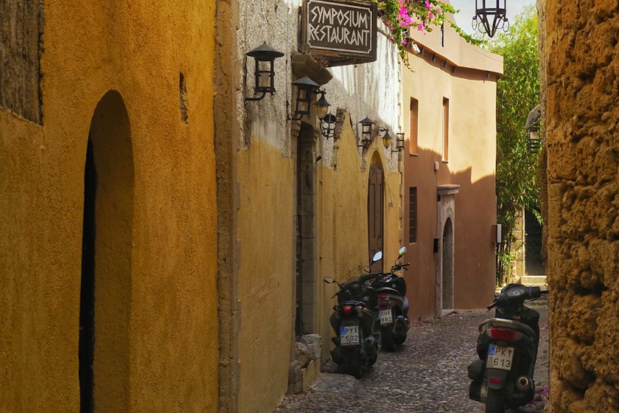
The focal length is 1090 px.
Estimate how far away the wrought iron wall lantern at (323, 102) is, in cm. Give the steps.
Opposite edges: (323, 89), (320, 120)
True span ≈ 31.6 cm
Span in the image = √((323 - 320)² + (120 - 89)²) = 31 px
Distance = focal length · true span / span in the image = 1090 · 31.6 / 31 = 1111.1 cm
